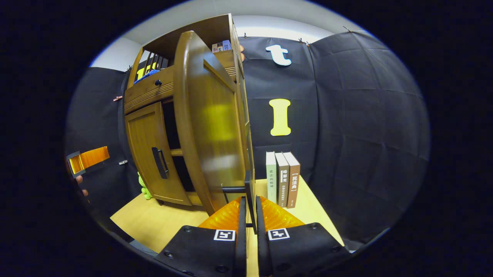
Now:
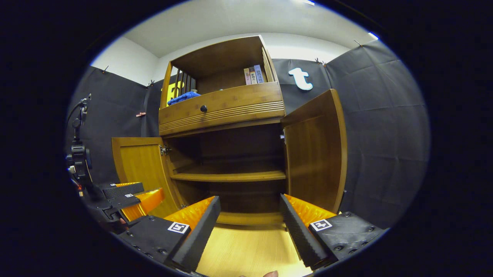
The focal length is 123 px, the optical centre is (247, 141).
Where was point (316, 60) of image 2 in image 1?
[300, 40]
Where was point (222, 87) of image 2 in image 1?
hidden
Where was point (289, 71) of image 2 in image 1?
[267, 48]
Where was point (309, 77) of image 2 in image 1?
[289, 54]
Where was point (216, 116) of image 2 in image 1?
[168, 88]
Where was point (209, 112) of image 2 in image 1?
[163, 85]
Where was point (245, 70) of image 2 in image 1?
[214, 45]
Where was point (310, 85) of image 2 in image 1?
[289, 61]
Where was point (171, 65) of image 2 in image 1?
[143, 50]
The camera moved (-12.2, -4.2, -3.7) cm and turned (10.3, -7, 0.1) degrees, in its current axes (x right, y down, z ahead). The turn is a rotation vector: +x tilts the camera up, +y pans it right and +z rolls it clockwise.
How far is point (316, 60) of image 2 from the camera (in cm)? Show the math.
In image 1: (300, 40)
Lens distortion: too large to triangulate
Depth ≈ 88.8 cm
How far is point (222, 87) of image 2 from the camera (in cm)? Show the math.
In image 1: hidden, so can't triangulate
Depth ≈ 81.9 cm
